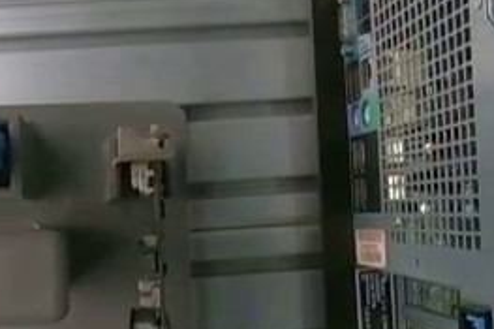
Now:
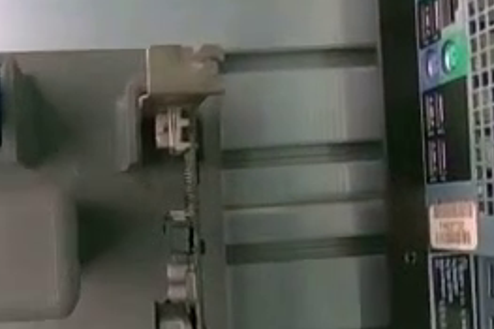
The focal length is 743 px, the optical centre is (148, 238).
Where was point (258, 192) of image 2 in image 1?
[218, 218]
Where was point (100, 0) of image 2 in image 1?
[89, 62]
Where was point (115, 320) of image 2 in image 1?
[101, 322]
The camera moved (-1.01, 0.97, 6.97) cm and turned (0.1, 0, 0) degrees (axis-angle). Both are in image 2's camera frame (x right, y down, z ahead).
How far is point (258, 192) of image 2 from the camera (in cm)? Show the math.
In image 1: (218, 218)
Lens distortion: small
With the camera's turn undone = (218, 218) rotated by (-0.1, 0, 0) degrees = (218, 219)
Disparity in x = 218 - 258 = -40 px
Pixels from centre = 218 - 148 = 70 px
Depth = (focal length · move right - pixels from centre · move ahead) / disparity = (743 · (-1.01) - 70 · 6.97) / (-40) = (-750.43 - 487.9) / (-40) = -1238.33 / (-40) = 31.0 cm
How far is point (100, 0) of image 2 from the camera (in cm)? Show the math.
In image 1: (89, 62)
Lens distortion: small
With the camera's turn undone = (89, 62) rotated by (-0.1, 0, 0) degrees = (89, 63)
Disparity in y = 63 - 0 = 63 px
Pixels from centre = 63 - 238 = -175 px
Depth = (focal length · move down - pixels from centre · move ahead) / disparity = (743 · 0.97 - (-175) · 6.97) / 63 = (720.71 - (-1219.75)) / 63 = 1940.46 / 63 = 30.8 cm
